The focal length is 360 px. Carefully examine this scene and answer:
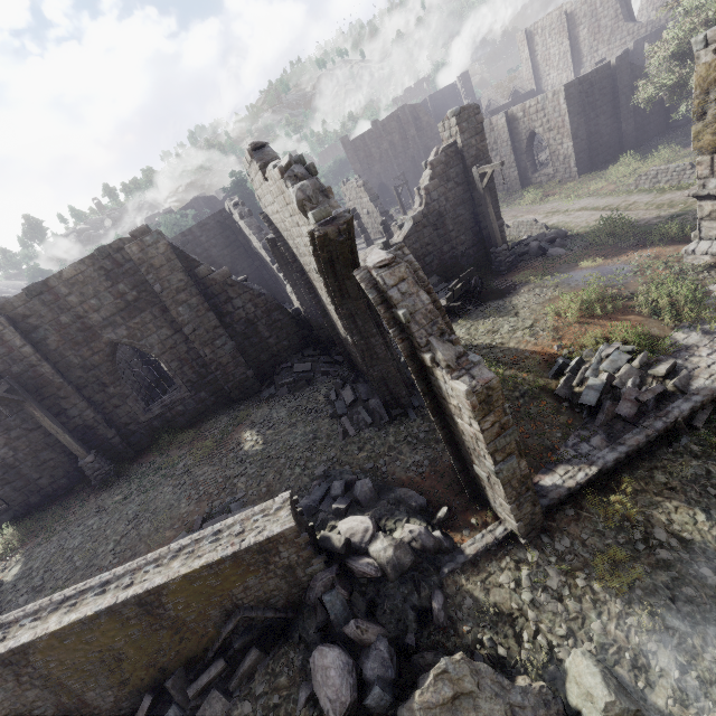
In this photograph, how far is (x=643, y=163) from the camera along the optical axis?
20.9 meters

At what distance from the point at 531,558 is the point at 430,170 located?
15.4 m

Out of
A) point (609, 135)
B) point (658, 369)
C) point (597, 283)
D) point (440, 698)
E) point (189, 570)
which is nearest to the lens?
point (440, 698)

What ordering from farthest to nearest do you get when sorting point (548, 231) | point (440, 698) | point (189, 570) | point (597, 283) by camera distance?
1. point (548, 231)
2. point (597, 283)
3. point (189, 570)
4. point (440, 698)

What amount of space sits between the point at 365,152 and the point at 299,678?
60.9 metres

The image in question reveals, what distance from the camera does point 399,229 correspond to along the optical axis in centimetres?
1669

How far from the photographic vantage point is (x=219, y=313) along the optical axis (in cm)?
1431

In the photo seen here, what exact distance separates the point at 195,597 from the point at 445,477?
18.0ft

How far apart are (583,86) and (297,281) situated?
80.2ft

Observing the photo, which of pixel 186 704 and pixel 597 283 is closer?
pixel 186 704

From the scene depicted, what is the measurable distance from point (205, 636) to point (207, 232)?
21035 millimetres

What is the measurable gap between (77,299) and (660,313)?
1842 cm

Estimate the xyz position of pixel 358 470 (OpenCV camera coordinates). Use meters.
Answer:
(0.01, 2.91, 9.28)

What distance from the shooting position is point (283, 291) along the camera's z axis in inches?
886

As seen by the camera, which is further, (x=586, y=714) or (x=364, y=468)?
(x=364, y=468)

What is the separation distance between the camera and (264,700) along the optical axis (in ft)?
20.2

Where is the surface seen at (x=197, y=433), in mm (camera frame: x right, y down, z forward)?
(-6163, 2899, 13742)

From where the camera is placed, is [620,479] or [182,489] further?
[182,489]

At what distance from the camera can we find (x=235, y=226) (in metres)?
22.1

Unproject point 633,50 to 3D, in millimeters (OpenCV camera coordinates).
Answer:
(23278, -25922, 30219)

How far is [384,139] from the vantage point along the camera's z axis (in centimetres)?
5325

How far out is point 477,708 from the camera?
16.1 feet

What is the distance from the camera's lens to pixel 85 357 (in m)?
13.0
